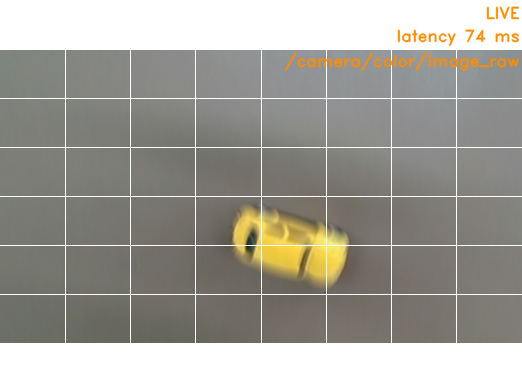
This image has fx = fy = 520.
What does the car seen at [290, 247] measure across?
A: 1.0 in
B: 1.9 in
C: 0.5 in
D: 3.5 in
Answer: B
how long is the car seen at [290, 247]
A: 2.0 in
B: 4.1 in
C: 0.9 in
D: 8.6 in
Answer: B
